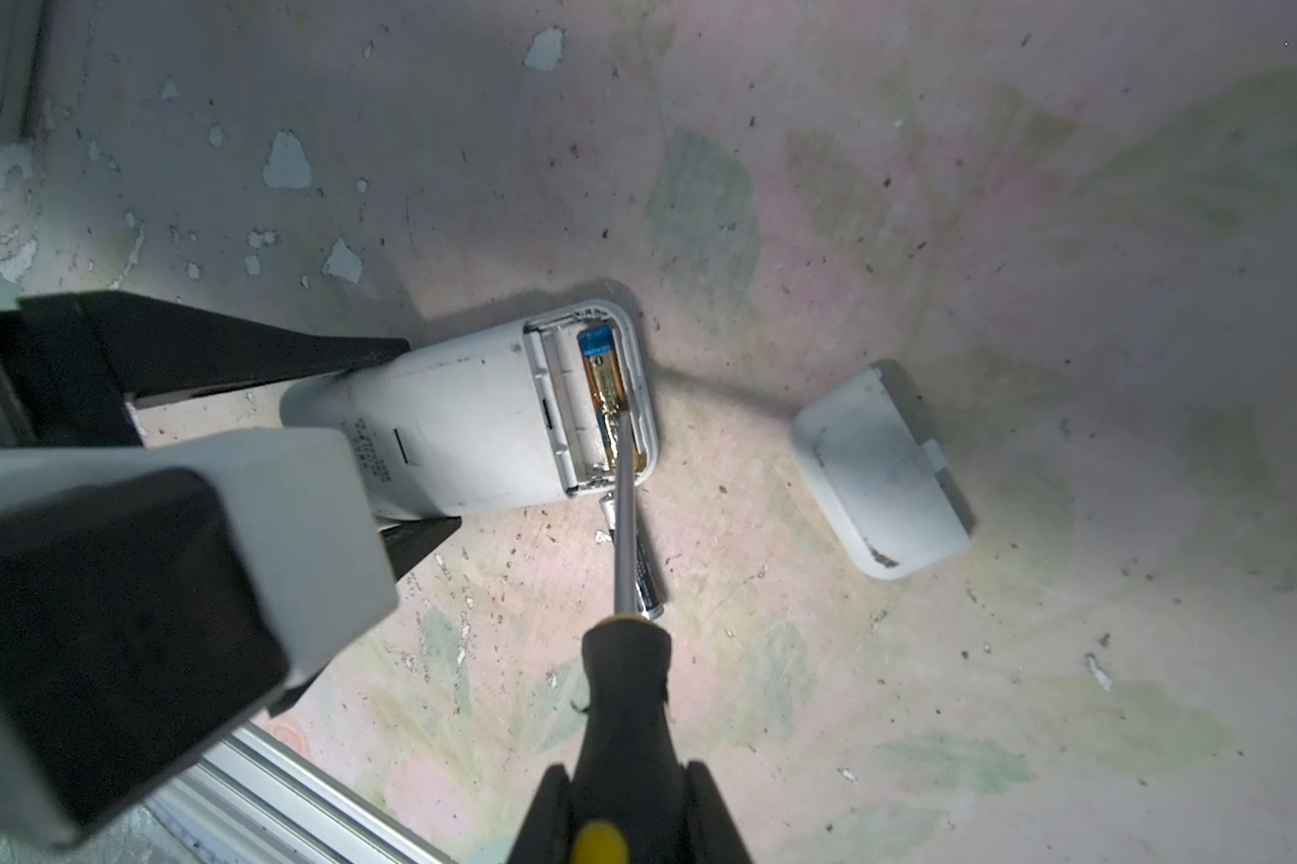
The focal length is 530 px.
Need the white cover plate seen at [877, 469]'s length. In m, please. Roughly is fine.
0.05 m.
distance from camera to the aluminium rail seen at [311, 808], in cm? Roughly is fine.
28 cm.
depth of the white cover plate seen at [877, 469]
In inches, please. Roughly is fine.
6 in.
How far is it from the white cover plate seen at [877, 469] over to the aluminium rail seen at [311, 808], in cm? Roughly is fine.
32 cm.
